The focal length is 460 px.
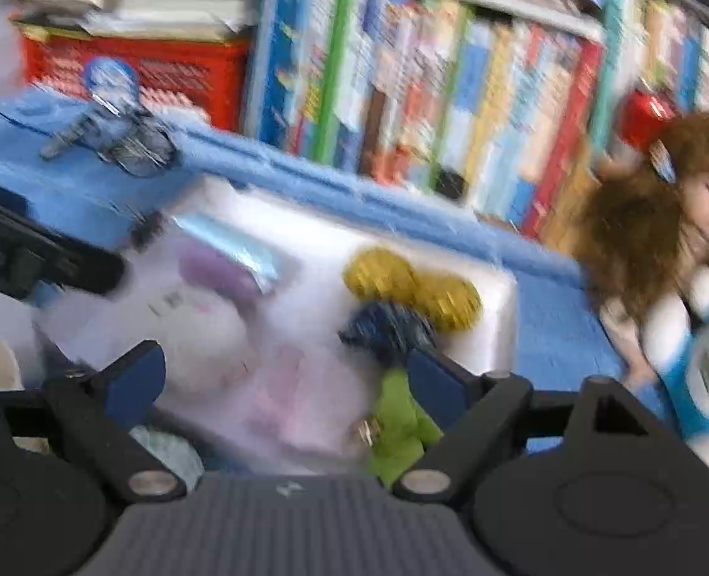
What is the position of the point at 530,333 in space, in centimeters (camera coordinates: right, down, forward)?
(15.0, 4.1, 37.9)

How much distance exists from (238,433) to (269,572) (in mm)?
232

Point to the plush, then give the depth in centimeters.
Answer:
(202, 320), 26.6 centimeters

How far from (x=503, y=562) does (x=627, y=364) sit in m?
0.399

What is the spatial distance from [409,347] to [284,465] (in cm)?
9.4

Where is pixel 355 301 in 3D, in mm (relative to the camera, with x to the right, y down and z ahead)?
(1, 11, 360)

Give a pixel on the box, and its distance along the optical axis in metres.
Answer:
(483,331), 0.363 metres

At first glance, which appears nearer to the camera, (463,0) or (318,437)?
(318,437)

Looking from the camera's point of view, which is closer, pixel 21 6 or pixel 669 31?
pixel 669 31

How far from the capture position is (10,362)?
0.556 feet

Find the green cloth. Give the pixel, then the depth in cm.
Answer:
(400, 424), 24.6 cm

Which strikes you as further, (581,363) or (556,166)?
(556,166)

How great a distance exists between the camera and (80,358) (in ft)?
0.826

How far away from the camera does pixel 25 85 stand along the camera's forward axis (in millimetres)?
514

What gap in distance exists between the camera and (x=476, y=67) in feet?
1.431

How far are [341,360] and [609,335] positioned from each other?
0.268 m

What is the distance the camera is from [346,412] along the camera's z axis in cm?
25.7

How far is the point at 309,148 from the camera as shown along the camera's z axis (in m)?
0.512

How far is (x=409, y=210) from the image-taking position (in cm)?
47.8

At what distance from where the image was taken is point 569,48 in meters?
0.380
